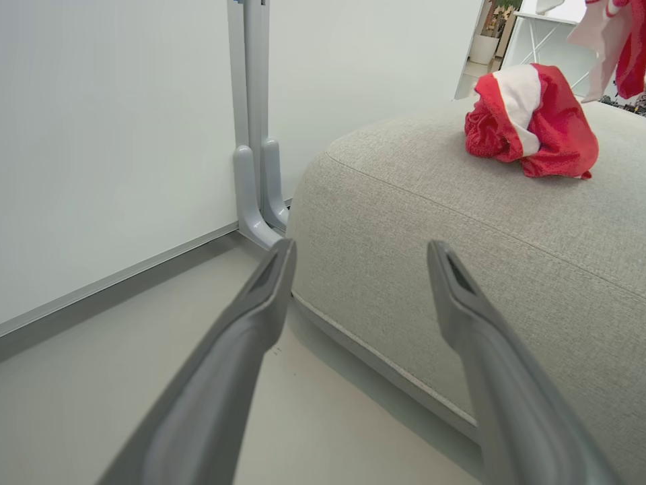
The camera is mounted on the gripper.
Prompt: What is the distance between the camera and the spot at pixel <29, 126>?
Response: I'd say 38.4 centimeters.

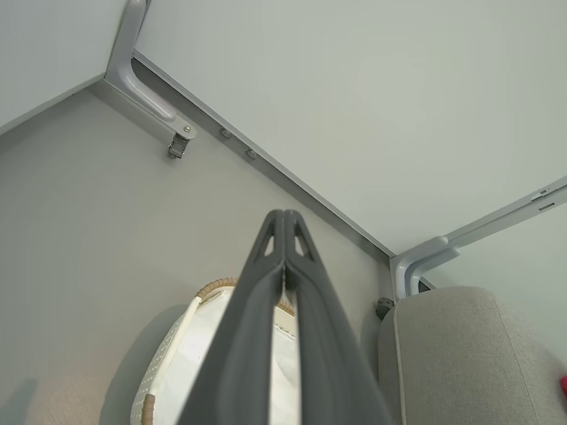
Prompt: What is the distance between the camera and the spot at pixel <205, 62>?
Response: I'd say 62.3 centimeters.

